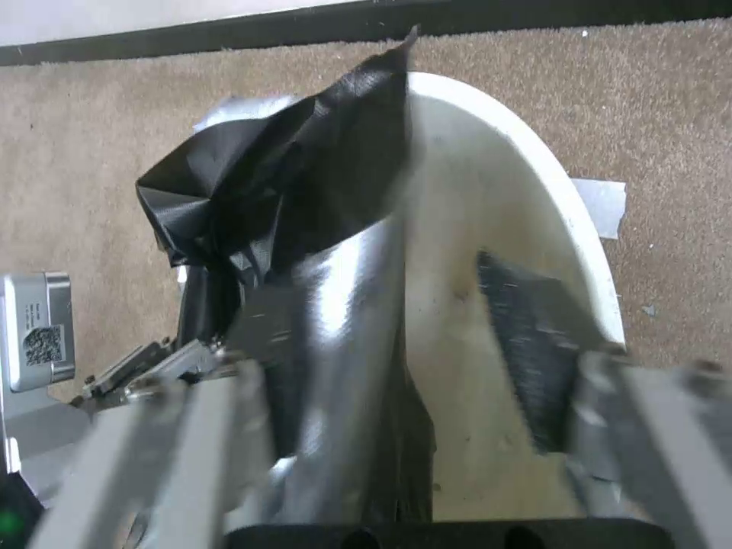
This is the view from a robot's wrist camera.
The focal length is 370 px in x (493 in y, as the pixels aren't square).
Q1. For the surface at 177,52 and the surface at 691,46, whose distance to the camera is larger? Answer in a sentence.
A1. The surface at 177,52 is farther.

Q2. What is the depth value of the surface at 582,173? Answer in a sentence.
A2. Its depth is about 0.427 m.

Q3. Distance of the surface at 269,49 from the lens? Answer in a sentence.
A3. That's 0.669 m.

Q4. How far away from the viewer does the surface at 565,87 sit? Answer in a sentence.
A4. It's about 0.453 m away.

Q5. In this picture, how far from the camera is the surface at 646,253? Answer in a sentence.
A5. It's 0.389 m away.

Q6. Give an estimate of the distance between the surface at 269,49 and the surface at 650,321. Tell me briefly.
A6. Straight line: 0.655 m.

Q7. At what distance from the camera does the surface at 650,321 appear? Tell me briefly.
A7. Roughly 0.377 m from the viewpoint.

